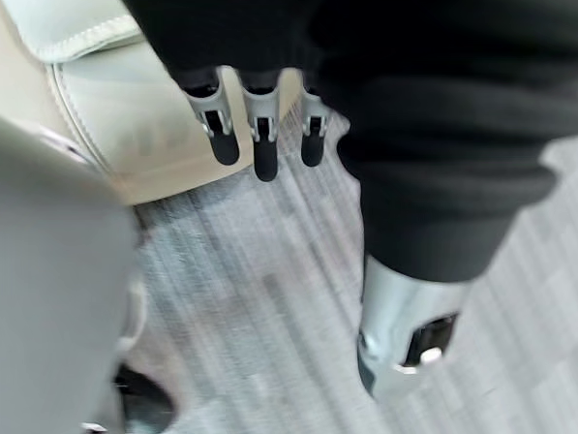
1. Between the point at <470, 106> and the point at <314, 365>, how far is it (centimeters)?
59.2
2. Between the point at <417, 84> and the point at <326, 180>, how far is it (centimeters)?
55.3
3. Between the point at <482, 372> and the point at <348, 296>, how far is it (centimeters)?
43.5
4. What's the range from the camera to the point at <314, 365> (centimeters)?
58.0
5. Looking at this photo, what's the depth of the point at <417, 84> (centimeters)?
9.3
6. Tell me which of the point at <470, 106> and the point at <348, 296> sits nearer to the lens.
point at <470, 106>
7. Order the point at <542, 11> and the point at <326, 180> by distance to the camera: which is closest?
point at <542, 11>
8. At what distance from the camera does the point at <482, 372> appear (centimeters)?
72.0
